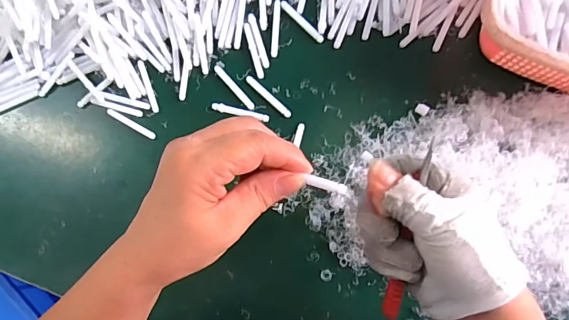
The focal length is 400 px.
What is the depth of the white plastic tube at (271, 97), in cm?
40.5
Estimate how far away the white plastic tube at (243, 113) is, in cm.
41.0
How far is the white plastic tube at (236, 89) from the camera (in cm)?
41.3
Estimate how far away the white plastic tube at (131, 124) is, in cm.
42.5
